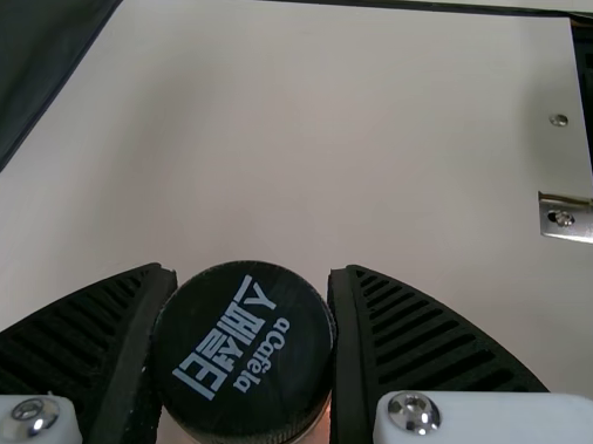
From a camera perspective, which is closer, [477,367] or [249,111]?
[477,367]

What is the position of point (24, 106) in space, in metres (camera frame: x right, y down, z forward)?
(-0.237, -0.101, 0.391)

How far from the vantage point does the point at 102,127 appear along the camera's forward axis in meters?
0.40

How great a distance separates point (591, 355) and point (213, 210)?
0.26m

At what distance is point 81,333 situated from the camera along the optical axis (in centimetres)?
9.3

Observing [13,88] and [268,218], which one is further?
[13,88]

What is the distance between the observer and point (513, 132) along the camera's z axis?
0.37 m

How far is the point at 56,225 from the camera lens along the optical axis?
33.8 cm

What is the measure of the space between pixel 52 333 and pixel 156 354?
21 mm

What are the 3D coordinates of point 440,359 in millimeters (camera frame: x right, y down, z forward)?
(27, 26, 87)

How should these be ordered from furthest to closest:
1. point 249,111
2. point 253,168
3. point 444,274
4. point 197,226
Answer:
point 249,111 → point 253,168 → point 197,226 → point 444,274

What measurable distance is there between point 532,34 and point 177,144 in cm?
34.9

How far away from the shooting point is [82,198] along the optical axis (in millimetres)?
352

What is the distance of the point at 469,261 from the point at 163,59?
0.34 metres

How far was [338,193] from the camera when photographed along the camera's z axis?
0.34 m

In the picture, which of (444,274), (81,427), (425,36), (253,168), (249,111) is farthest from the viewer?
(425,36)

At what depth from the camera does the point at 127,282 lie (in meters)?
0.11

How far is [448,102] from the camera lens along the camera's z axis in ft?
1.30

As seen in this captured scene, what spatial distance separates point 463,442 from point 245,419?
0.04 m

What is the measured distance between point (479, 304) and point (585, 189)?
130 mm

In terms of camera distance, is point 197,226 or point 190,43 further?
point 190,43

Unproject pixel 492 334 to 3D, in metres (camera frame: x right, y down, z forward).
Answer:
(0.120, 0.069, 0.281)

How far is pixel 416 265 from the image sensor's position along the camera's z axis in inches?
12.18
